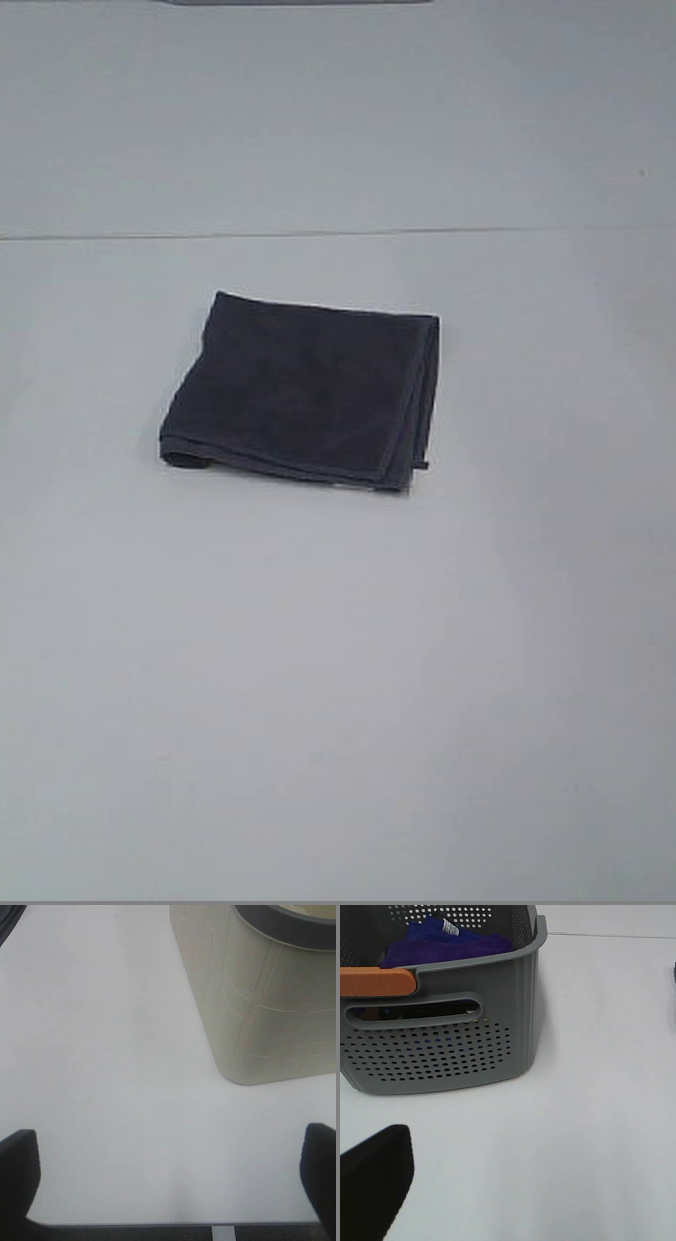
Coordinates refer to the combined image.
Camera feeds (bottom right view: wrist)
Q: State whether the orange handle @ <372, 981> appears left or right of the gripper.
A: Left
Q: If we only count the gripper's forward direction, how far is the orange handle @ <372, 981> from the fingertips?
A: 14.9 cm
